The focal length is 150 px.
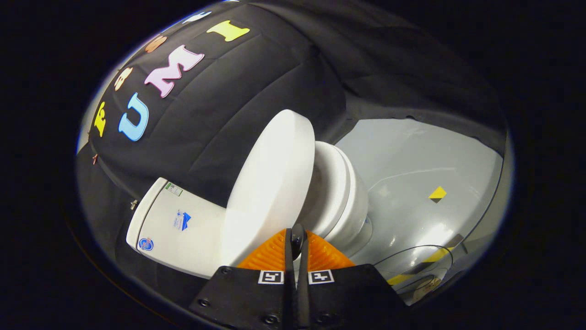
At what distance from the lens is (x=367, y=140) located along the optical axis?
0.699 m

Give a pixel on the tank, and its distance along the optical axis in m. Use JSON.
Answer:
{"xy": [183, 229], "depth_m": 0.311}

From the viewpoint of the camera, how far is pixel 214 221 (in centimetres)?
42.9

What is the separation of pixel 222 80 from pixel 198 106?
205mm

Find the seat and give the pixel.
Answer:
(330, 183)

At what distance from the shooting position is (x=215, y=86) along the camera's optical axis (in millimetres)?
582

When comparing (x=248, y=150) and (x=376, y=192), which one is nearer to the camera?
(x=376, y=192)

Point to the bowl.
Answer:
(355, 209)

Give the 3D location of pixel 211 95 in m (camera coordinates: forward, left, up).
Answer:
(0.600, 0.448, 0.459)

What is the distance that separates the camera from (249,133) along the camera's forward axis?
2.518ft

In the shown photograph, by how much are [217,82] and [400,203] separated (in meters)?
1.009

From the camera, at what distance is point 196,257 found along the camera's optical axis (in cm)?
27.0

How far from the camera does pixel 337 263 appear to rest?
7.7cm

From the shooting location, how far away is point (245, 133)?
0.760 m

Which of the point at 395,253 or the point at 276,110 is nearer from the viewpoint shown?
the point at 395,253

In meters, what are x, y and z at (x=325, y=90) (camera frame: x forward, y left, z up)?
(0.782, -0.173, 0.559)

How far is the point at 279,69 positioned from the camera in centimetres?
63.5

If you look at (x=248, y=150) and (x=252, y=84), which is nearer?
(x=252, y=84)

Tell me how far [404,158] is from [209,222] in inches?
29.44

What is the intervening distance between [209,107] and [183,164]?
41.4 cm

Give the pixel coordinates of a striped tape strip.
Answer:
(431, 258)

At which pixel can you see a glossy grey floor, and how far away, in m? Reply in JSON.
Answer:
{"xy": [411, 156], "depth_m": 0.447}
